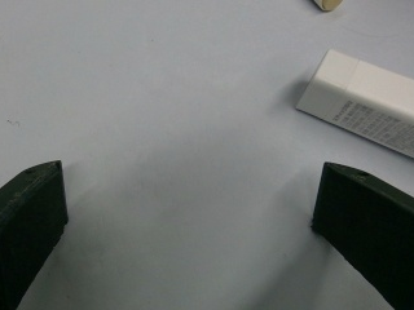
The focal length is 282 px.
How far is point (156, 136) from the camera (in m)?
0.116
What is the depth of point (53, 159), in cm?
11.2
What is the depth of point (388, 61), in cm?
13.4
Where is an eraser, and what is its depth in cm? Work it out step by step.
Location: (374, 106)
Opposite edges: (367, 138), (394, 73)
Size in the image = √((394 − 367)² + (138 − 73)²) = 70 px
Actual size ≈ 2.5 cm
Distance = focal length × actual size ÷ size in the image = 282 × 2.5 ÷ 70 = 10.1 cm
